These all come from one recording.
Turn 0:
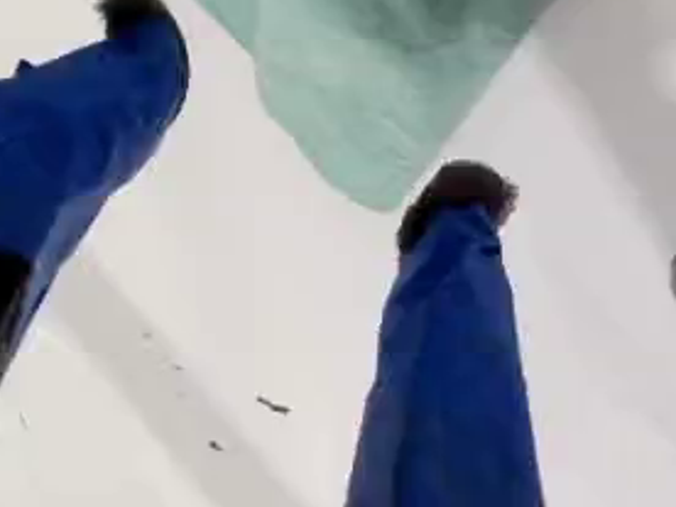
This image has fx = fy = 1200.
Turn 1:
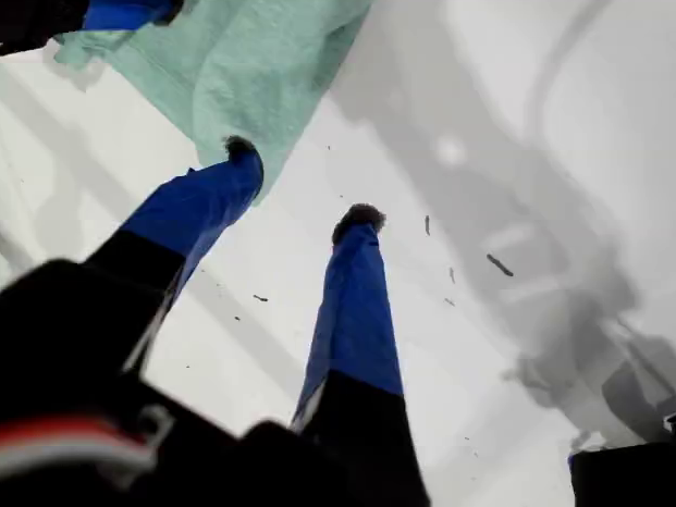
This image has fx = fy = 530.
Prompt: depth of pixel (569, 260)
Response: 242mm

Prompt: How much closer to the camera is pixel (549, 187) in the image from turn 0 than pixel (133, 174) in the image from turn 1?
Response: 74mm

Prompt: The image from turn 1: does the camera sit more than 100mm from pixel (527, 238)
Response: yes

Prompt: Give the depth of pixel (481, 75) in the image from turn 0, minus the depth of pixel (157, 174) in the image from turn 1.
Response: -71mm

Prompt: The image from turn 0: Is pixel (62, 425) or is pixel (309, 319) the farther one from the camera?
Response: pixel (62, 425)

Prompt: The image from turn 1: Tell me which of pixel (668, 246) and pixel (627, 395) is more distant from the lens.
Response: pixel (627, 395)

